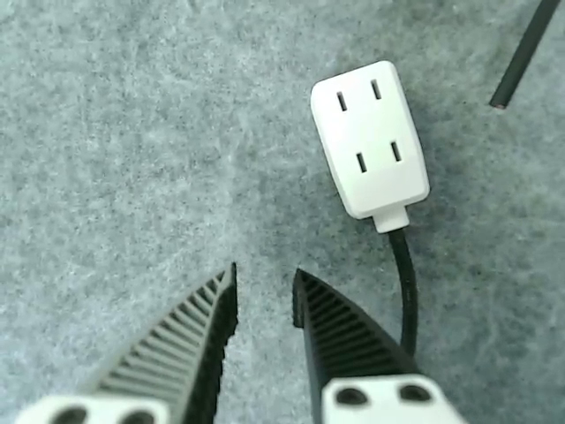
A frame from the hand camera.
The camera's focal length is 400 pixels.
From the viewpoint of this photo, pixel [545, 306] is 5.4 inches away.
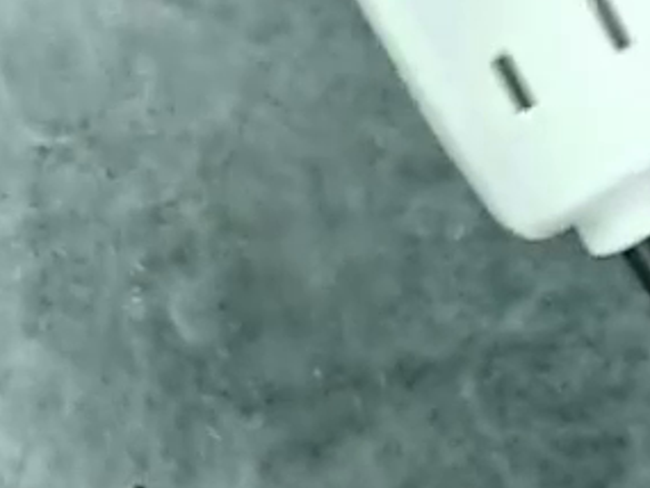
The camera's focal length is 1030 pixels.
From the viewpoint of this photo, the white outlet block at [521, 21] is 4.3 inches away.
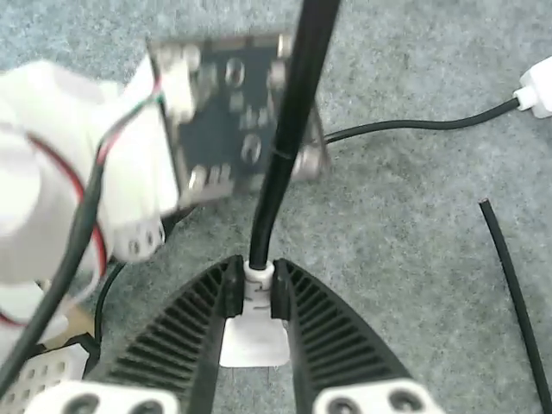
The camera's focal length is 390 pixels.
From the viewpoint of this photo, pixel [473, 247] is 9.3 inches away.
